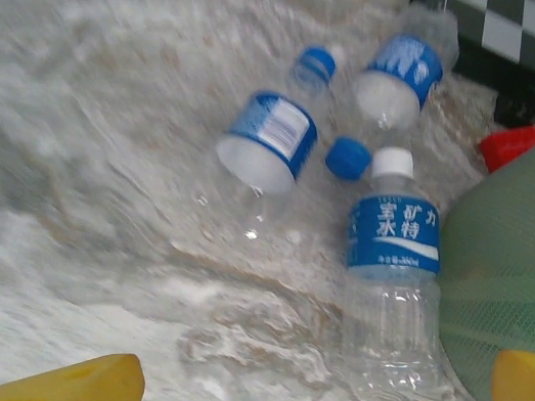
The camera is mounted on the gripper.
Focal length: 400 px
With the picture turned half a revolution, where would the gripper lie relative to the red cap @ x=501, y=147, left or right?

right

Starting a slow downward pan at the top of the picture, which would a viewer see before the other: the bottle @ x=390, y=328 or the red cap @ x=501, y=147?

the red cap

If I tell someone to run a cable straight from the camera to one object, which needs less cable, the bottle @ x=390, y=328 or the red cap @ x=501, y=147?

the bottle

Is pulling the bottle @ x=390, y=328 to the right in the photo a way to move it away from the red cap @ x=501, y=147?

no

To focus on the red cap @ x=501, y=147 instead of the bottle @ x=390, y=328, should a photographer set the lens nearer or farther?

farther

